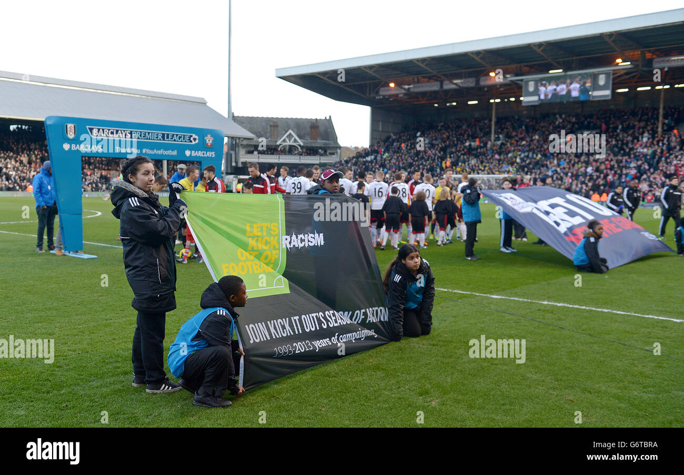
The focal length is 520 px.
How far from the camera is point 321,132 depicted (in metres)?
70.2

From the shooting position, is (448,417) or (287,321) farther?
(287,321)

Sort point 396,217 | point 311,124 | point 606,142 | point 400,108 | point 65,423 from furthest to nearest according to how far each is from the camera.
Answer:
1. point 311,124
2. point 400,108
3. point 606,142
4. point 396,217
5. point 65,423

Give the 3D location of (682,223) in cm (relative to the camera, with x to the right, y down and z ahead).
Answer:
(810, -34, 1227)

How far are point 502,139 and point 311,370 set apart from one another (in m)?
42.3

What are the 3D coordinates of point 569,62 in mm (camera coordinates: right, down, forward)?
(15265, -11718, 34594)

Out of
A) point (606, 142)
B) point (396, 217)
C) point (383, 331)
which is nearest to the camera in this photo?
point (383, 331)

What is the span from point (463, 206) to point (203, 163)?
6.67 meters

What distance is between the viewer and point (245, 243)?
4707 mm

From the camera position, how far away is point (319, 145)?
68.8 metres

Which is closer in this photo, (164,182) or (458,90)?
(164,182)

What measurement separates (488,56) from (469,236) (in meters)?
26.0

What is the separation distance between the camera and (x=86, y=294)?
7629 millimetres

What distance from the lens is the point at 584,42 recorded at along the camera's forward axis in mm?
29859

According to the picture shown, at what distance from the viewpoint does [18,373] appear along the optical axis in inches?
180

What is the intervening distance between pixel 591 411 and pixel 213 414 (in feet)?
9.36

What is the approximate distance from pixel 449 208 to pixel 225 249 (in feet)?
33.8

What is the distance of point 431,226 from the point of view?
1719cm

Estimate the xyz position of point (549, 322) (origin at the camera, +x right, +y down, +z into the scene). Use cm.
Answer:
(259, 107, 645)

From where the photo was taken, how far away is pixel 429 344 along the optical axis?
560 cm

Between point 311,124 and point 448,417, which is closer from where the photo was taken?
point 448,417

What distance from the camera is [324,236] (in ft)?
17.6
